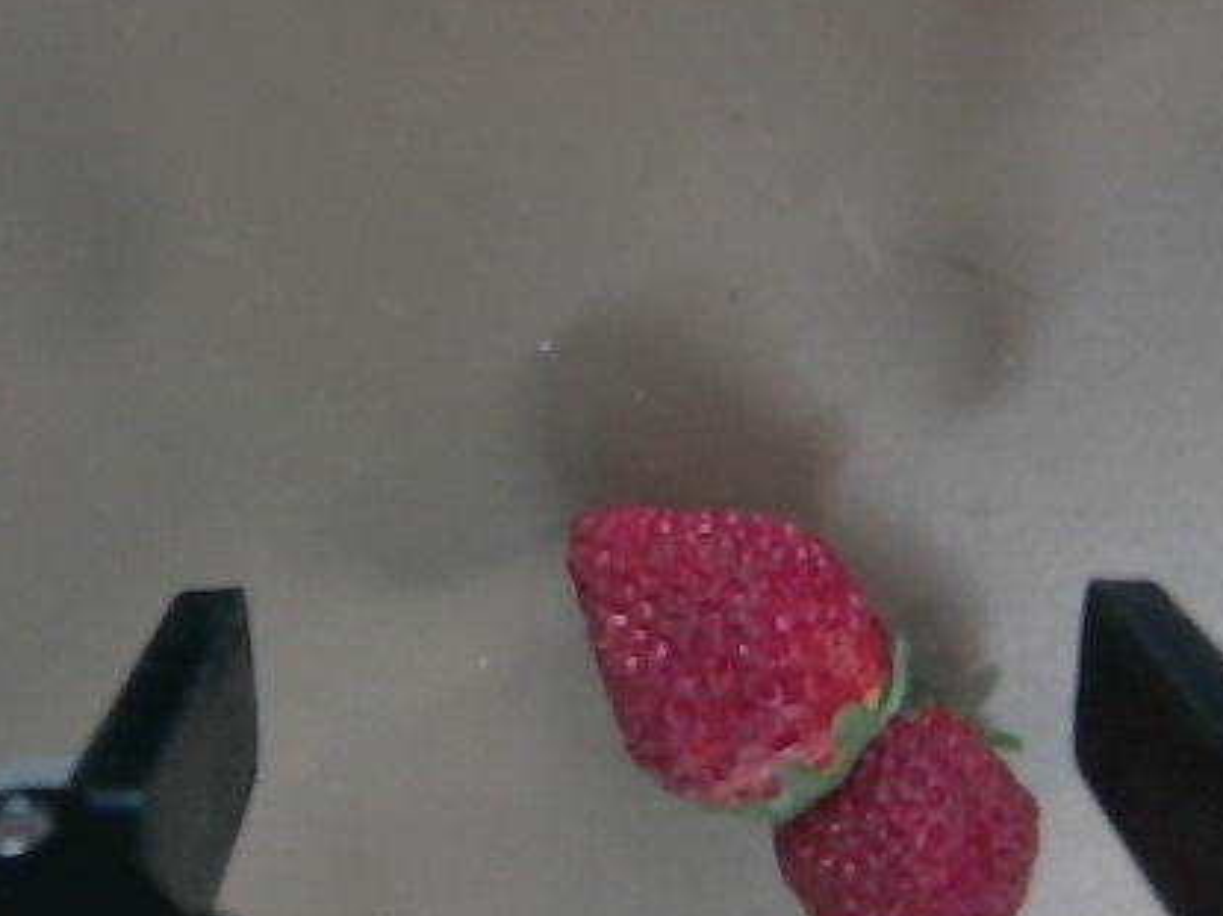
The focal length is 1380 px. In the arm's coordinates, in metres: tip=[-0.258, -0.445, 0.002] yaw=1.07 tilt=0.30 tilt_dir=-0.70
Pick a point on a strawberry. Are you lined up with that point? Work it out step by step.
Strawberry: pixel (912, 864)
Going straight down, the gripper lands at: (658, 621)
Gap right in the image ≈ 0.029 m
Gap up in the image ≈ -0.020 m
Image right, in the arm's axes = (cos(yaw), sin(yaw)) = (cos(1.07), sin(1.07)) = (0.480, 0.877)
Image up, in the arm's axes = (-sin(yaw), cos(yaw)) = (-0.877, 0.480)
Move = gap right × image right + gap up × image up = 0.029 × (0.480, 0.877) + (-0.020) × (-0.877, 0.480) = (0.031, 0.016) m
New position = tip + move = (-0.258, -0.445) + (0.031, 0.016) = (-0.227, -0.429) m
Length of the move = √(0.031² + 0.016²) = 0.035 m
Lined up (within 0.02 m)? 0.035 ≥ 0.02, so no
